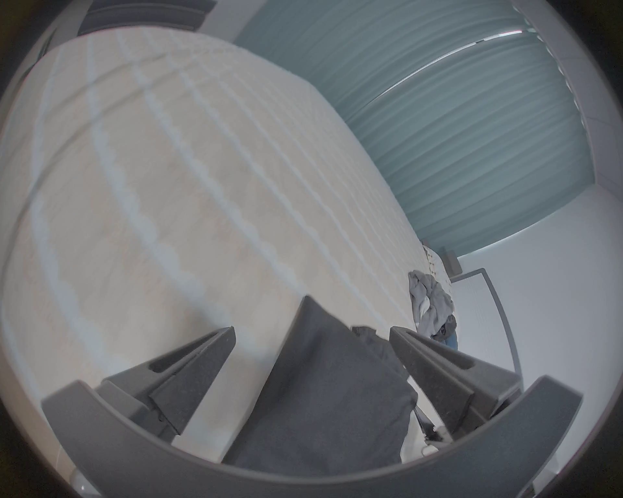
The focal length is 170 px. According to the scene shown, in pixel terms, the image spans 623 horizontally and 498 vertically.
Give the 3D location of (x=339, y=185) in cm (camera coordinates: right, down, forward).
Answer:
(6.8, -14.8, 37.8)

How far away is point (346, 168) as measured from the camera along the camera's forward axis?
0.471 metres

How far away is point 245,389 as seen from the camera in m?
0.101

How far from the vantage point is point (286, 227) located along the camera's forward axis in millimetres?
203

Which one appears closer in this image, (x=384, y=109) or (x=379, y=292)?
(x=379, y=292)

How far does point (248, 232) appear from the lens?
0.162 m

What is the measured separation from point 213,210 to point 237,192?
0.039 metres

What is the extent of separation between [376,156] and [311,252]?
57.04 inches

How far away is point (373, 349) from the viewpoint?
8.49 inches

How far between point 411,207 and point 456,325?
1179mm

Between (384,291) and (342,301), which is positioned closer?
(342,301)

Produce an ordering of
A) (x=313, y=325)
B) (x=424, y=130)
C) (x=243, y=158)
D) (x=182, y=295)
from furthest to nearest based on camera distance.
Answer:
(x=424, y=130), (x=243, y=158), (x=313, y=325), (x=182, y=295)

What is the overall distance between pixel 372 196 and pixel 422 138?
42.81 inches

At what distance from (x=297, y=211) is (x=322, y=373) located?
196mm

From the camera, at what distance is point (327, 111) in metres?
0.707

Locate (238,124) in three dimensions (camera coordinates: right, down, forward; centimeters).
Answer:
(-10.8, -18.8, 20.6)

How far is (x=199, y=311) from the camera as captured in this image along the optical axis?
0.345 ft

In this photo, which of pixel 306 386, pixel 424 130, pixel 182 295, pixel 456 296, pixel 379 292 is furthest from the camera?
pixel 456 296

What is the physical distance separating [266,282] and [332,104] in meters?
1.633

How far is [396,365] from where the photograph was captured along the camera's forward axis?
0.240 metres

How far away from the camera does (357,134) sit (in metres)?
1.238

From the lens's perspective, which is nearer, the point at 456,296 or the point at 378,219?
the point at 378,219

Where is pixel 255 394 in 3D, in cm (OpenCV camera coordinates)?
(-4.4, 11.6, 10.4)
